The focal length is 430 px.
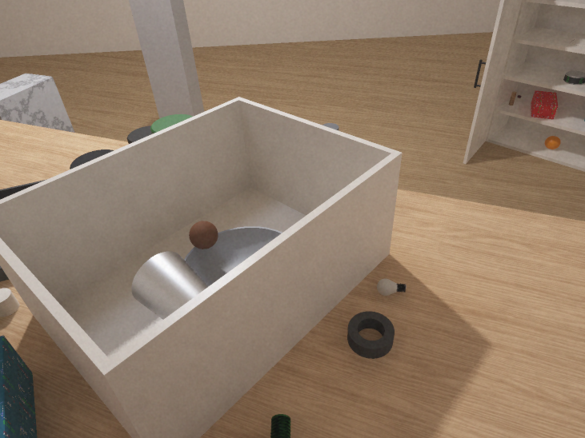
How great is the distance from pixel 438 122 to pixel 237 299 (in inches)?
89.68

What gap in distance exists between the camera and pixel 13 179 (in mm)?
854

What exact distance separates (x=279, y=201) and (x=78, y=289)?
338 millimetres

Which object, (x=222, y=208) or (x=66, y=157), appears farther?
(x=66, y=157)

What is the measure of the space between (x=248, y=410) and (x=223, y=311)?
143 millimetres

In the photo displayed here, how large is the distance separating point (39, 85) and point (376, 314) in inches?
65.99

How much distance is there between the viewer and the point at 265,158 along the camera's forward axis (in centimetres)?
71.0

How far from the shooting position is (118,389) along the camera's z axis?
318 mm

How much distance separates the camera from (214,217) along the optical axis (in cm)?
71.9

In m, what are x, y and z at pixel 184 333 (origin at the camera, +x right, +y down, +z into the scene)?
(-0.088, 0.094, 0.350)

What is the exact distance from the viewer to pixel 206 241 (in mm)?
582

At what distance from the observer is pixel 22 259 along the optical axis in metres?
0.523

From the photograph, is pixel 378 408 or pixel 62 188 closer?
pixel 378 408

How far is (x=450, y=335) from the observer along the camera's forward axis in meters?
0.513

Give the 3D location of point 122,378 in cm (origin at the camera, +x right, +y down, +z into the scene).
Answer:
(-12.6, 11.9, 31.7)

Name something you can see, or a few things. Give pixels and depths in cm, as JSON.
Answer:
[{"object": "bulb", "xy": [390, 287], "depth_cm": 55.4}, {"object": "cap", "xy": [3, 302], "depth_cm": 56.1}, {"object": "ball", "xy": [203, 235], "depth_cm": 57.9}]

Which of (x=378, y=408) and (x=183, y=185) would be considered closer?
(x=378, y=408)

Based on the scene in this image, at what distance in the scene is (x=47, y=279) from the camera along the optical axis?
55.8 cm
